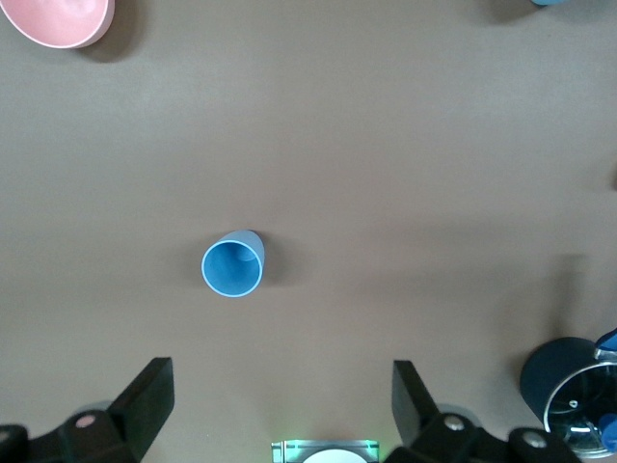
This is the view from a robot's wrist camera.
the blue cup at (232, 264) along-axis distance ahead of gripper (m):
0.394
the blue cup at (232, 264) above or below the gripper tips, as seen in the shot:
above
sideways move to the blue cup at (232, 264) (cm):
10.2 to the left
